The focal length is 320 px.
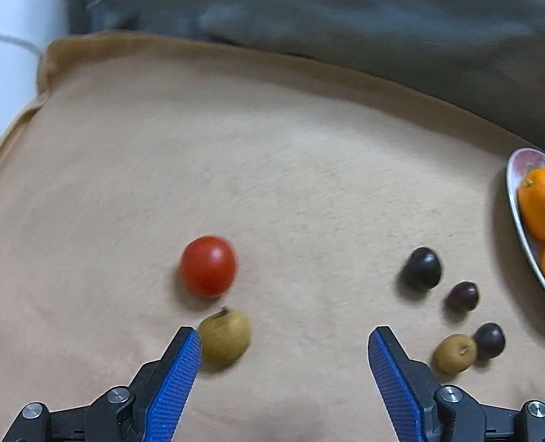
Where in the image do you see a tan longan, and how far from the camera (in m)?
(226, 337), 0.145 m

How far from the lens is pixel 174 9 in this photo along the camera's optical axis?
23.5cm

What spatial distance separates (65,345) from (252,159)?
0.564 feet

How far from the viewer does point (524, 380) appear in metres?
0.161

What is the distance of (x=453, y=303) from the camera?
0.182 meters

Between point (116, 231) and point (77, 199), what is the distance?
0.141 ft

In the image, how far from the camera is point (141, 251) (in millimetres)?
179

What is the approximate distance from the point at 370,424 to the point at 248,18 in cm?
30.9

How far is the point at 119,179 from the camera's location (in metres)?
0.200

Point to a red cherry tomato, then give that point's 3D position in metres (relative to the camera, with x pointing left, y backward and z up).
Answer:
(208, 264), at (0.033, -0.159, -0.022)

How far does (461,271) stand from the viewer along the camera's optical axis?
0.199 meters

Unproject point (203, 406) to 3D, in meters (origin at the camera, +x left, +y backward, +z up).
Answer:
(0.037, -0.143, -0.096)

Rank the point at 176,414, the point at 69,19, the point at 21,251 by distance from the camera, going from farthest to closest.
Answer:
the point at 69,19
the point at 21,251
the point at 176,414

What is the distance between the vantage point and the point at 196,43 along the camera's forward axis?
25.0cm

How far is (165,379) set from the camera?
0.264 feet

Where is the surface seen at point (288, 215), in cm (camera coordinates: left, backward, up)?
(-1.0, -20.3, 0.4)

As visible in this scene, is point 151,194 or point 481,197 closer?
point 151,194

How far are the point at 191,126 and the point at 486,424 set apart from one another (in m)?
0.242

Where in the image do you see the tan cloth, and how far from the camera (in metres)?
(270, 175), 0.215 metres

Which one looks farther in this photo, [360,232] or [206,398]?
[360,232]
